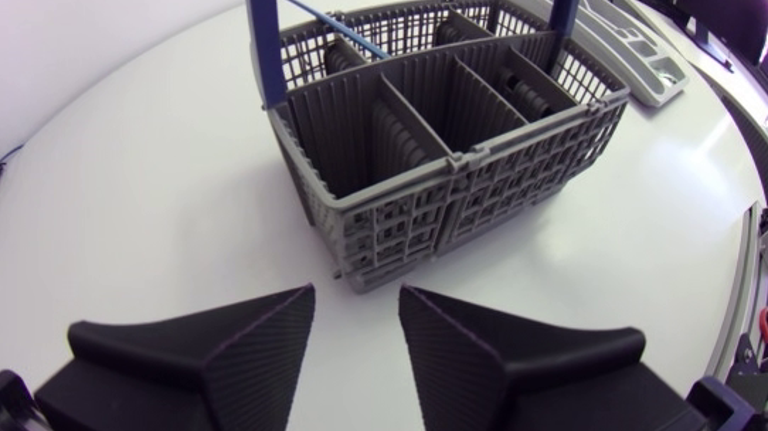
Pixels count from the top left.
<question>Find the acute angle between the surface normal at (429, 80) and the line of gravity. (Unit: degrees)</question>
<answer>82</answer>
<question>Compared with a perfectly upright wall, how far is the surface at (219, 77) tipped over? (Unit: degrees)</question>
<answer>90</answer>
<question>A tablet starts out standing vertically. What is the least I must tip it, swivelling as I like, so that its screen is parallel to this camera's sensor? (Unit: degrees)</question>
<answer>60</answer>
